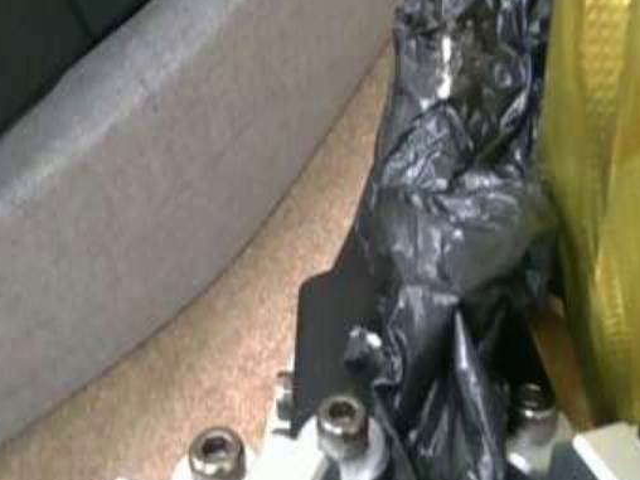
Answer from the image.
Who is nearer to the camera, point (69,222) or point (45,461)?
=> point (69,222)
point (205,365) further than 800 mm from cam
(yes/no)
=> No.
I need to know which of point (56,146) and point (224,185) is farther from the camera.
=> point (224,185)
